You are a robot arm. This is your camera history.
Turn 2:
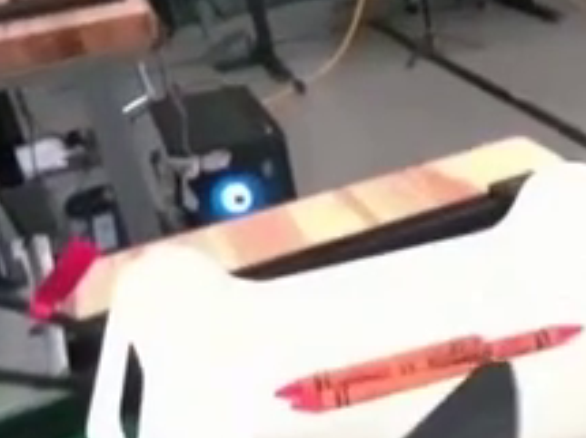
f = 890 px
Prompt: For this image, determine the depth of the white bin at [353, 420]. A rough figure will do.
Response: 0.25 meters

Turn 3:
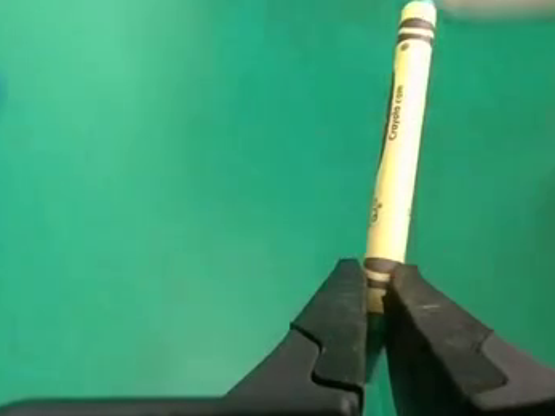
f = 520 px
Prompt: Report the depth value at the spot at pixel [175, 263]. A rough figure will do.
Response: 0.18 meters

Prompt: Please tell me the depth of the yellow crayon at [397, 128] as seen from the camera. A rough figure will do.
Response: 0.11 meters

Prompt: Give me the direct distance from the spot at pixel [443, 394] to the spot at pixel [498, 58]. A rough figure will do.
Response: 0.18 meters

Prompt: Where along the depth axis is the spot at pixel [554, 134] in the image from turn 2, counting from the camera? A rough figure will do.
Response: 2.91 meters

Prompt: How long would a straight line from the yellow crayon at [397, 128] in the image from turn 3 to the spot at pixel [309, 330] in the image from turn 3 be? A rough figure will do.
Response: 0.05 meters

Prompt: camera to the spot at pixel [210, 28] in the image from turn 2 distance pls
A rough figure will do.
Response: 4.49 meters

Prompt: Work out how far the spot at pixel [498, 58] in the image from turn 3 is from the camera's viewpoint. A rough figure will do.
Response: 0.21 meters

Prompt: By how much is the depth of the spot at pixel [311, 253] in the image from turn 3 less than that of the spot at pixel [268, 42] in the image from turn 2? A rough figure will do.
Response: 4.03 meters

